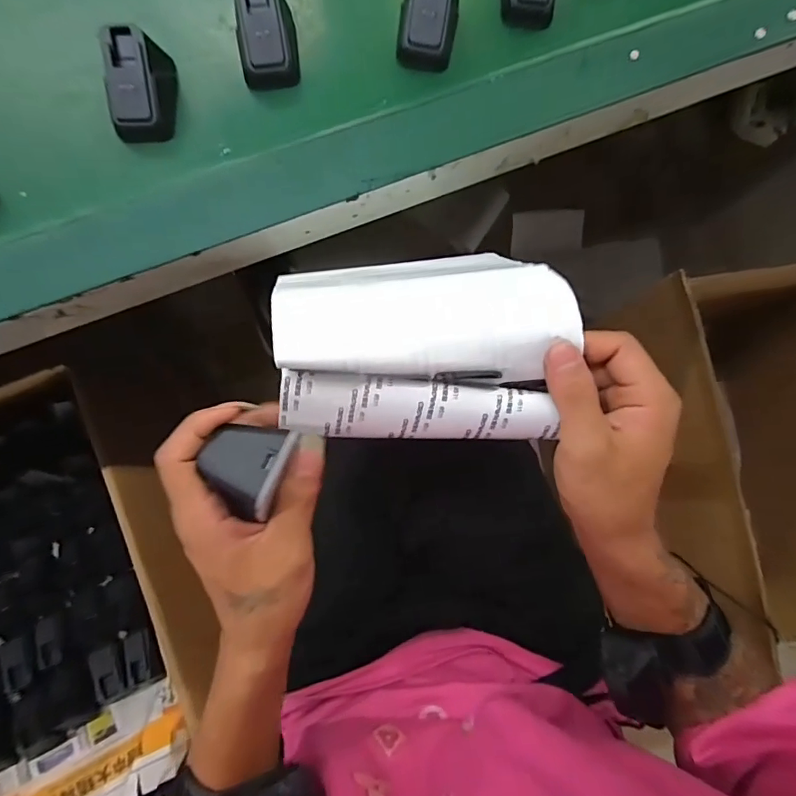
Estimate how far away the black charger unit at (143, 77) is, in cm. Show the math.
Edges: (135, 25), (145, 143)
Real size ≈ 8.6 cm
Size in the image = √((145 - 135)² + (143 - 25)²) = 118 px
Focal length ≈ 490 px
Depth = focal length · real size / size in the image = 490 · 8.6 / 118 = 35.7 cm
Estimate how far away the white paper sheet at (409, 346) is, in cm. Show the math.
Edges: (273, 346), (583, 346)
Real size ≈ 17.2 cm
Size in the image = 583 - 273 = 310 px
Depth = focal length · real size / size in the image = 490 · 17.2 / 310 = 27.2 cm
